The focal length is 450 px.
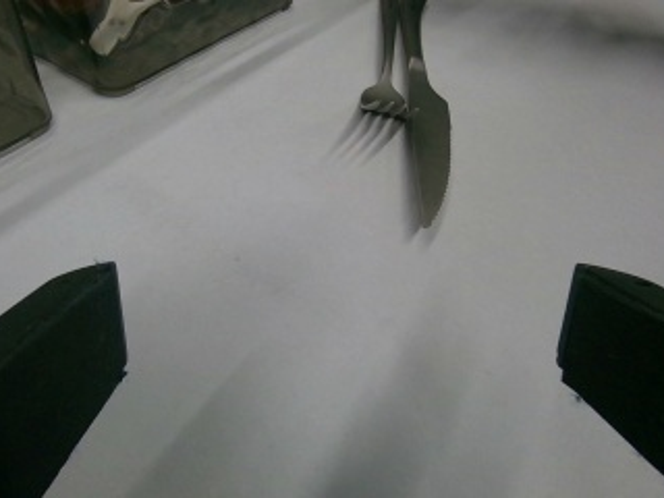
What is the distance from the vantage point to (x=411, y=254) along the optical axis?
0.580 ft

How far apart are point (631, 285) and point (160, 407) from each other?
0.114 m

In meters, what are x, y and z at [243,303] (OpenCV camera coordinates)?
(-0.029, 0.018, 0.148)

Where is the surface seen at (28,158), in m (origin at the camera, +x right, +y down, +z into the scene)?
(-0.119, -0.035, 0.168)

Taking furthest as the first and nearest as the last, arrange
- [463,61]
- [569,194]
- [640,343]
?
[463,61]
[569,194]
[640,343]

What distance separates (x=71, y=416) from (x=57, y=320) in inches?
0.64

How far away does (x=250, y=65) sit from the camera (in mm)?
238

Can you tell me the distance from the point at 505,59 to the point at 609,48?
0.101 metres

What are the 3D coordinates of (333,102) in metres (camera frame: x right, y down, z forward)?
(0.000, -0.075, 0.231)

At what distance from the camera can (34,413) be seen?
59 millimetres

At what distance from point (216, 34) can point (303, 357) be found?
0.183 metres

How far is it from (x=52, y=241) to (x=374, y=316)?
0.372ft

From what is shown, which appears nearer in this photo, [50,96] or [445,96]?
[50,96]

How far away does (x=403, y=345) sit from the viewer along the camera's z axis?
0.496ft

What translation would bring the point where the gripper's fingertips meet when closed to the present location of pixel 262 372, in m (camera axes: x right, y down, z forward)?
(-0.023, 0.030, 0.021)

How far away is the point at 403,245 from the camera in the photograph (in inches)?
7.03

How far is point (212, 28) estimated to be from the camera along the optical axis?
229 millimetres

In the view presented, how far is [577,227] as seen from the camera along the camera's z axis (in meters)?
0.206

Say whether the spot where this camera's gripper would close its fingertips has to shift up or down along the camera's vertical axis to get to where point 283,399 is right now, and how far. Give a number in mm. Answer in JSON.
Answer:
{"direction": "down", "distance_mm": 37}

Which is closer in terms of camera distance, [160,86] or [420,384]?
[420,384]

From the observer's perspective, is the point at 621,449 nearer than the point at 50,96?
Yes

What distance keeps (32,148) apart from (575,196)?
240mm

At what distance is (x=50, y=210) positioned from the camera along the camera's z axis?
6.12 inches

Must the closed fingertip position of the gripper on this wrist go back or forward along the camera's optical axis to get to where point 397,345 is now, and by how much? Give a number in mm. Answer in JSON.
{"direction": "forward", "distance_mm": 37}

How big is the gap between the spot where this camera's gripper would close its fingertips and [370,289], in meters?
0.051

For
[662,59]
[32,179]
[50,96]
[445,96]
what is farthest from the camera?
[662,59]

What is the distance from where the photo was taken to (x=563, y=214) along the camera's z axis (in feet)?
0.688
